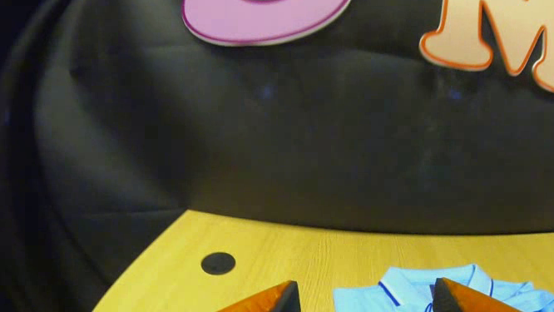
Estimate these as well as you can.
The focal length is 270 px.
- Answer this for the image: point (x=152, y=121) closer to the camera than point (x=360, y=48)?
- nope
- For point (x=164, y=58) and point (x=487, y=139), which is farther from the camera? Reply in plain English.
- That's point (x=164, y=58).
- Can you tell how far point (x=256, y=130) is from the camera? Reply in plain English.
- 15.4 inches or so.
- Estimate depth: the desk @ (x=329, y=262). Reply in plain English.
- Close to 13.8 inches.
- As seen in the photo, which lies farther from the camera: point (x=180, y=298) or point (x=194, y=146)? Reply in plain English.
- Probably point (x=194, y=146).
